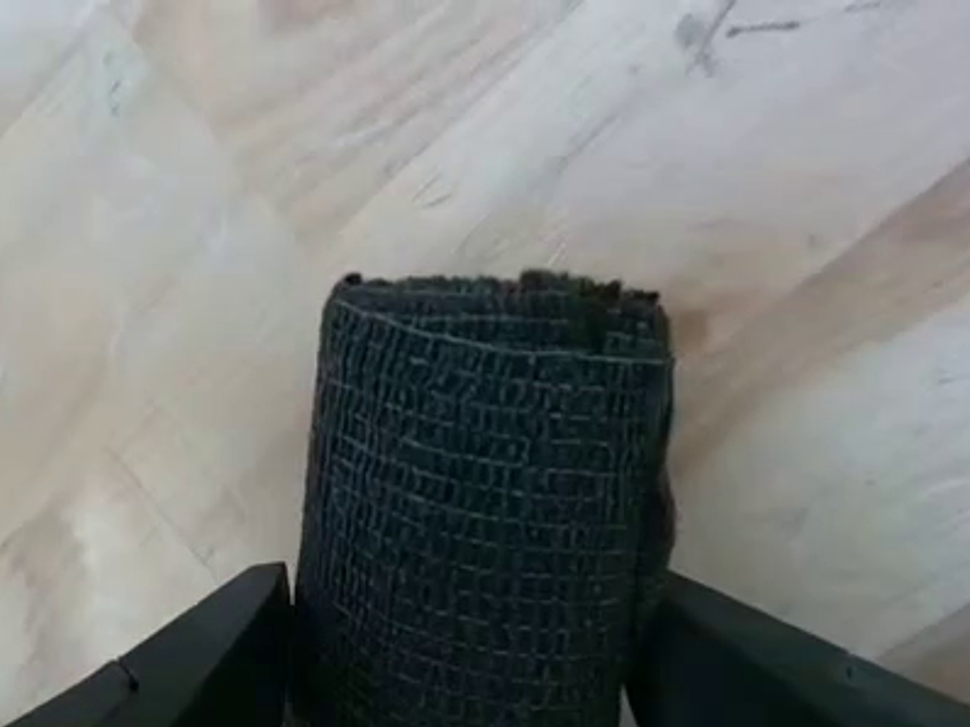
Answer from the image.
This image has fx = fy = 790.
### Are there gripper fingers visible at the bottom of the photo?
Yes, dark gripper fingers show at both bottom corners.

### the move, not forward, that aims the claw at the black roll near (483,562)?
About 0.0 inches to the right and 0.6 inches up.

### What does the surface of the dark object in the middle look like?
It has a crinkled, woven texture with thin, pale lines running across it.

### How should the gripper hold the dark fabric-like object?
Grip its sides gently, without crushing it.

